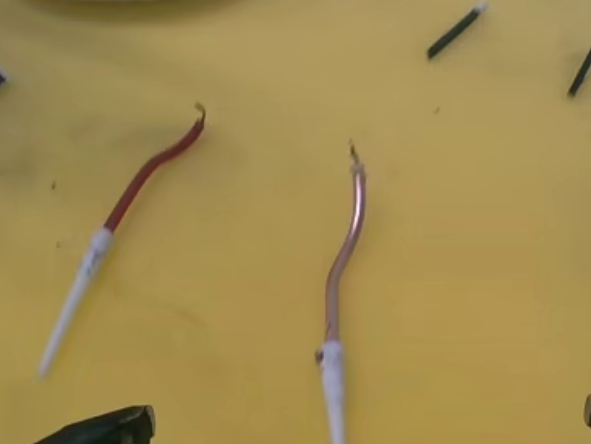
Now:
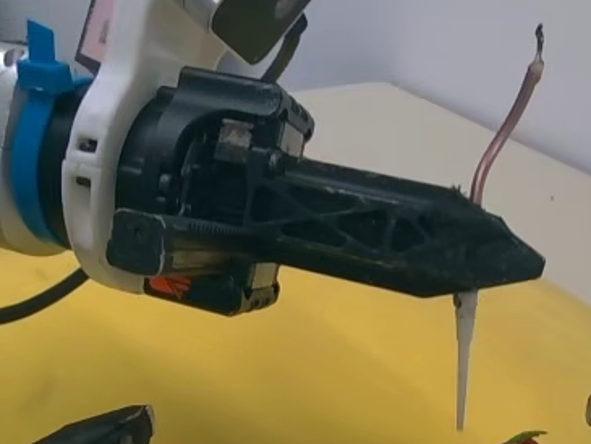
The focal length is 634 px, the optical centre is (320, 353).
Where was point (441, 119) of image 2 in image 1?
out of view
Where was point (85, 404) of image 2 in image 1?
out of view
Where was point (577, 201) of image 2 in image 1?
out of view
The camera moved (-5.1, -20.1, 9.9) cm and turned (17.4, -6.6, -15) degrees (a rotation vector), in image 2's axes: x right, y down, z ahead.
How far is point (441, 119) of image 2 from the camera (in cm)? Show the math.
In image 1: out of view, so can't triangulate
Depth ~ 72.6 cm
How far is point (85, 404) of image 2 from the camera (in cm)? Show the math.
In image 1: out of view, so can't triangulate
Depth ~ 28.4 cm
